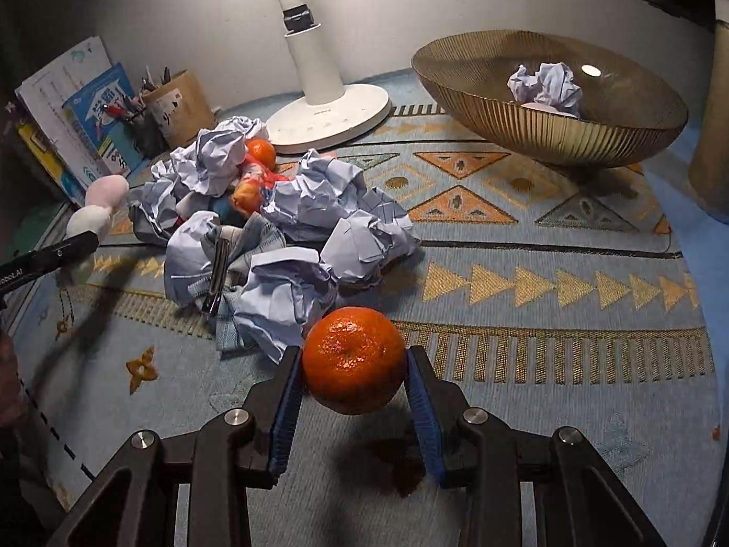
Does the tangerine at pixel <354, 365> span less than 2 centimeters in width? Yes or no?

no

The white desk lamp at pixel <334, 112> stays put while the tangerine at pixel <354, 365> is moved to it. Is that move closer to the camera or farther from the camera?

farther

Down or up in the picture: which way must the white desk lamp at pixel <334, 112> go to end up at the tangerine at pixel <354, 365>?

down

